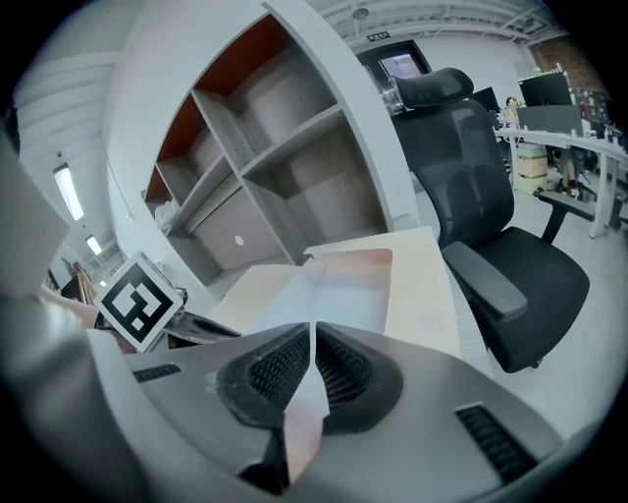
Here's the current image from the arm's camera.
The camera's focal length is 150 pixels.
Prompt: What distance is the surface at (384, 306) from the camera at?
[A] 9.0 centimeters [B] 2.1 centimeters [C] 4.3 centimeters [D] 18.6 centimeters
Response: D

